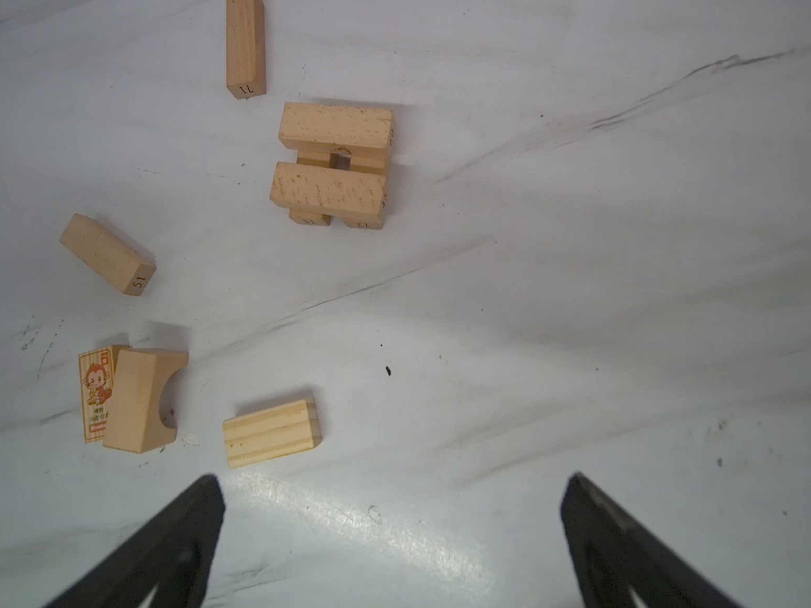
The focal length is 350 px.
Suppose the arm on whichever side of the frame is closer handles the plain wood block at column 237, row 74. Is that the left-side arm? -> Yes
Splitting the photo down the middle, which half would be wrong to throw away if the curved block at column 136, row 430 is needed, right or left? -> Left
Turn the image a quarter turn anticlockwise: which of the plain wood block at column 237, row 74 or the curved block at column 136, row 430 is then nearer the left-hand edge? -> The plain wood block
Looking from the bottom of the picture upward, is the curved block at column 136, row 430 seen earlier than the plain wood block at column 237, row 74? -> Yes
